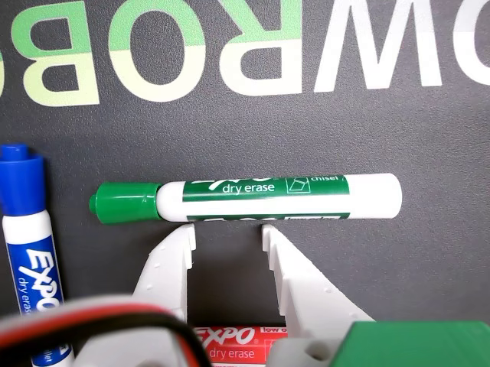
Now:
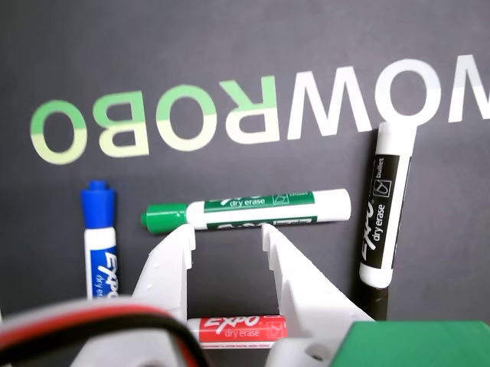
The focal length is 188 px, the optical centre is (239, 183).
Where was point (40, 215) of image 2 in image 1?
out of view
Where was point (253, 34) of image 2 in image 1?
out of view
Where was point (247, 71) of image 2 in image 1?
out of view
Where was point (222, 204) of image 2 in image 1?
[211, 189]
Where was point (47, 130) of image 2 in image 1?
out of view
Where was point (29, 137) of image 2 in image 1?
out of view
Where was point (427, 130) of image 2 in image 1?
out of view
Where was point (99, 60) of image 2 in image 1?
out of view
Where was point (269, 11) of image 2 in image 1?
out of view
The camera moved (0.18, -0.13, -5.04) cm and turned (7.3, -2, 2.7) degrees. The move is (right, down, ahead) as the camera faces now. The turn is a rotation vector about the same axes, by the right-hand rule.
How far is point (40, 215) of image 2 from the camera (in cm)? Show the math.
Same point in image 1: out of view, so can't triangulate
Depth by eye: about 16.8 cm
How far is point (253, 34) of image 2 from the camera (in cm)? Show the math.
Same point in image 1: out of view, so can't triangulate
Depth by eye: about 15.3 cm
